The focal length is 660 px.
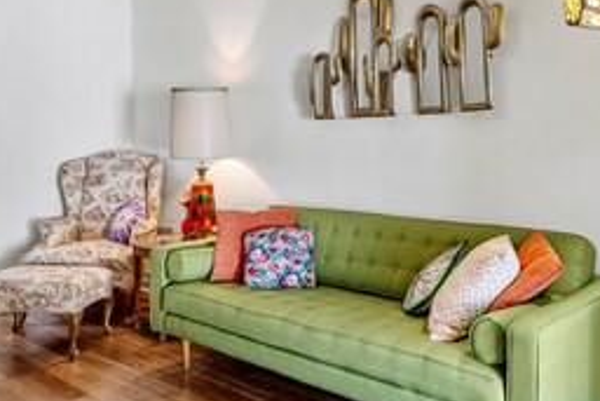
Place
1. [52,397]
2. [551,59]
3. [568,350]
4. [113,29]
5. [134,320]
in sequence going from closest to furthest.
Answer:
[568,350]
[551,59]
[52,397]
[134,320]
[113,29]

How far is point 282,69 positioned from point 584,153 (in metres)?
2.08

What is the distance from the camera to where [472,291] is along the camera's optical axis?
2.60m

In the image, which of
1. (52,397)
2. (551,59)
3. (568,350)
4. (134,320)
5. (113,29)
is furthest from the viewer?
(113,29)

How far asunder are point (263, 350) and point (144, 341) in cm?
146

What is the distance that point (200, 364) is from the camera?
151 inches

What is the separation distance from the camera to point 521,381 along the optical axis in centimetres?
224

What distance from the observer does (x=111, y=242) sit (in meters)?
4.88

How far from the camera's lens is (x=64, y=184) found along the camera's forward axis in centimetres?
519

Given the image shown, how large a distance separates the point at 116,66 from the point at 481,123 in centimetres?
338

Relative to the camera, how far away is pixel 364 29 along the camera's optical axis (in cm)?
373

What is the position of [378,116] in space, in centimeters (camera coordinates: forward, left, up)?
(367, -45, 48)

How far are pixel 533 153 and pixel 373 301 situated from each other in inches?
41.2

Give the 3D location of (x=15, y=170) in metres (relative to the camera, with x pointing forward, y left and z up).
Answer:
(5.04, 2.03, 0.25)

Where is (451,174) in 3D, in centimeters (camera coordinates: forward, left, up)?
(340, -80, 14)

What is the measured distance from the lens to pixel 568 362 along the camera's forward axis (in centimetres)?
237

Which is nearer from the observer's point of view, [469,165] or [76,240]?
[469,165]

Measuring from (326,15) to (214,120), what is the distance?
1.03 meters

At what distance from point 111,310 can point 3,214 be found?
3.80 feet

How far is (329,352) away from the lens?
9.21 ft

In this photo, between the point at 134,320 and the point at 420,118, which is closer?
the point at 420,118

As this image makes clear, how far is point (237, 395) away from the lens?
341 cm

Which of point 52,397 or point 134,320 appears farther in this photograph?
point 134,320
